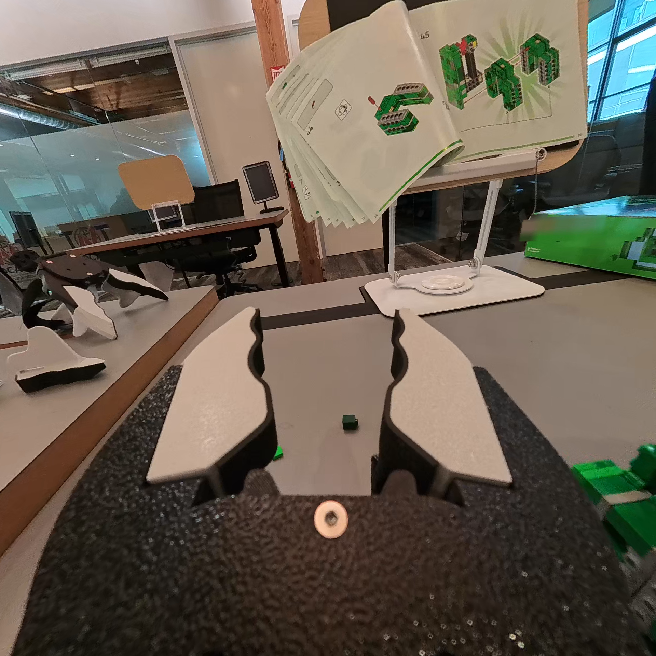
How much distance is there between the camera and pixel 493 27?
320mm

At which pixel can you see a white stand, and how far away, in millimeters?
(454, 287), 408 millimeters

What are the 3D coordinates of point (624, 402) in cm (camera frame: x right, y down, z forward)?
(21.3, 5.3, 19.8)

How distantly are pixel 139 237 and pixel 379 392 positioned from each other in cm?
196.7

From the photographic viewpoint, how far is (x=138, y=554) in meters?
0.045

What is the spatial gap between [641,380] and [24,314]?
68.8 centimetres

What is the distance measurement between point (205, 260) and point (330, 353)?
207.2cm

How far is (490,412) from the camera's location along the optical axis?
7.5 cm

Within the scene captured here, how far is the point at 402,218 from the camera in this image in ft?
12.442

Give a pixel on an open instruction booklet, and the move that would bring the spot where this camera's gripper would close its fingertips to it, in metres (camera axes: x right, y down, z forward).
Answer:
(426,89), offset (0.099, -0.233, 0.135)

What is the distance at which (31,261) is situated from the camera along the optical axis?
36.7 centimetres

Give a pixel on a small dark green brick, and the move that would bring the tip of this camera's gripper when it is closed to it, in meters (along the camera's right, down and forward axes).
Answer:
[349,422], offset (0.016, 0.080, 0.063)

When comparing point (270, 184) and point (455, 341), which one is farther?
point (270, 184)

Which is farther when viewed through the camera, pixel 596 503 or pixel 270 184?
pixel 270 184

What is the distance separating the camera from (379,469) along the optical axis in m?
0.177

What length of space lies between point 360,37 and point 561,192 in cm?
365.4

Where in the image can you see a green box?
(596, 241)

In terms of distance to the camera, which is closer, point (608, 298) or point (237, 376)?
point (237, 376)

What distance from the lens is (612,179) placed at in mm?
2631

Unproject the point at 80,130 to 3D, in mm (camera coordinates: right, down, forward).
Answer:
(-2825, -2252, 3141)

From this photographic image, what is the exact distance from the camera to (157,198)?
155.5 centimetres
